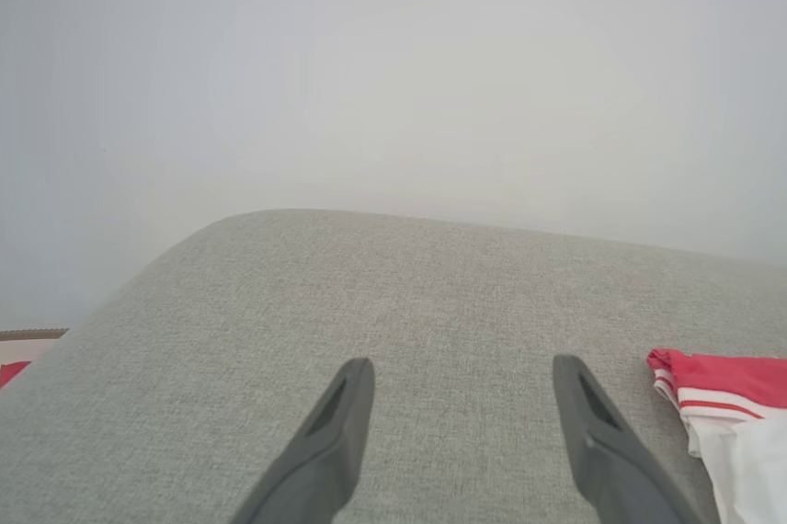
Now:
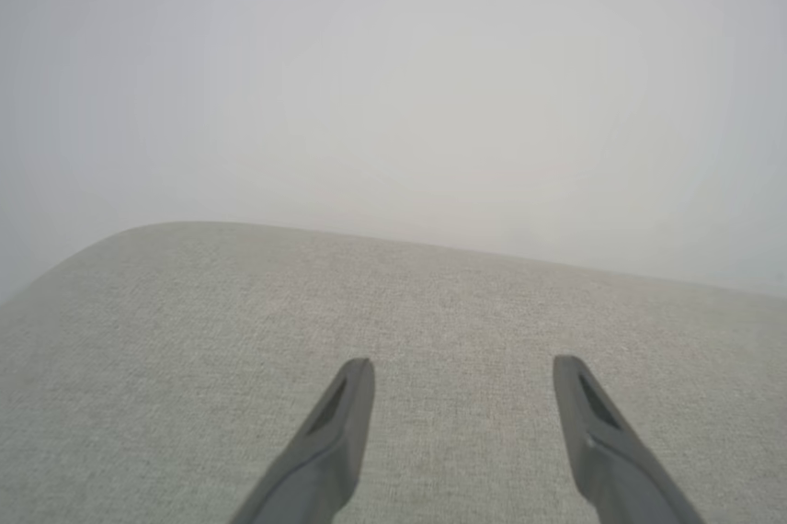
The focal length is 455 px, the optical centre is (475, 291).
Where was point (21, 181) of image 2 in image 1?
[118, 170]
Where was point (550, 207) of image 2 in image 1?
[652, 184]
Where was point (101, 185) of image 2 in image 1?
[192, 172]
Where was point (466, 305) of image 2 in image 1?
[588, 305]
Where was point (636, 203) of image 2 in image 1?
[753, 178]
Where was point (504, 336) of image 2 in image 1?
[638, 342]
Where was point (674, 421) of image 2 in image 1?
out of view
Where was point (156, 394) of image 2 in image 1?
[275, 409]
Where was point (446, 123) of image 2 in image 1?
[540, 95]
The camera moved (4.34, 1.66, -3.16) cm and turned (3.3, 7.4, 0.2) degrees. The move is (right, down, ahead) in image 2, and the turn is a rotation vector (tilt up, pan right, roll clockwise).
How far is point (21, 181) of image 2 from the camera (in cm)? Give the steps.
In image 1: (118, 170)
Lens distortion: too large to triangulate
Estimated depth ≈ 60.7 cm
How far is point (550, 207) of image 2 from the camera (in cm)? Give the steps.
In image 1: (652, 184)
Lens distortion: small
Corrected for the turn = (652, 184) rotated by (-3.3, -7.4, -0.2) degrees = (585, 215)
Shift in x = 585 − 550 = 35 px
Pixels from centre = 585 − 475 = 110 px
Depth = (focal length × move right − pixels from centre × move ahead) / shift = (455 × 4.34 − 110 × (-3.16)) / 35 = (1974.7 − (-347.6)) / 35 = 2322.3 / 35 = 66.4 cm
